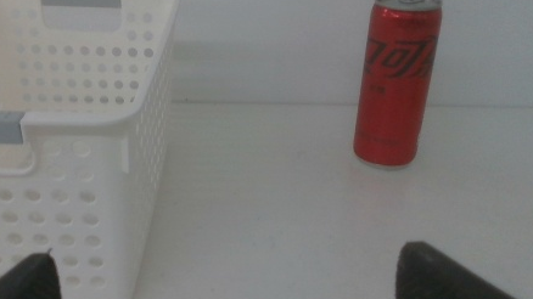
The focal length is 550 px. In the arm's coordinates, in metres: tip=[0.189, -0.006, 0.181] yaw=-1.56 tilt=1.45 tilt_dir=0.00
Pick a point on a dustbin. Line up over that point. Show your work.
Dustbin: at (125, 159)
Going straight down, the gripper lands: below the picture
Error right in the picture ≈ -0.045 m
Error up in the picture ≈ 0.158 m
Picture right, in the arm's axes = (cos(yaw), sin(yaw)) = (cos(-1.56), sin(-1.56)) = (0.011, -1.000)
Picture up, in the arm's axes = (-sin(yaw), cos(yaw)) = (1.000, 0.011)
Move = error right × picture right + error up × picture up = -0.045 × (0.011, -1.000) + 0.158 × (1.000, 0.011) = (0.158, 0.047) m
Target = tip + move = (0.189, -0.006) + (0.158, 0.047) = (0.347, 0.041) m
Length of the move = √(0.158² + 0.047²) = 0.165 m
Lined up to begin with (within 0.02 m)? 0.165 ≥ 0.02, so no
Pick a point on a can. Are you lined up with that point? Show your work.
Can: at (399, 79)
Going straight down, the gripper lands: below the picture
Error right in the picture ≈ 0.157 m
Error up in the picture ≈ 0.333 m
Picture right, in the arm's axes = (cos(yaw), sin(yaw)) = (cos(-1.56), sin(-1.56)) = (0.011, -1.000)
Picture up, in the arm's axes = (-sin(yaw), cos(yaw)) = (1.000, 0.011)
Move = error right × picture right + error up × picture up = 0.157 × (0.011, -1.000) + 0.333 × (1.000, 0.011) = (0.335, -0.153) m
Target = tip + move = (0.189, -0.006) + (0.335, -0.153) = (0.524, -0.159) m
Length of the move = √(0.335² + (-0.153)²) = 0.368 m
Lined up (within 0.02 m)? 0.368 ≥ 0.02, so no
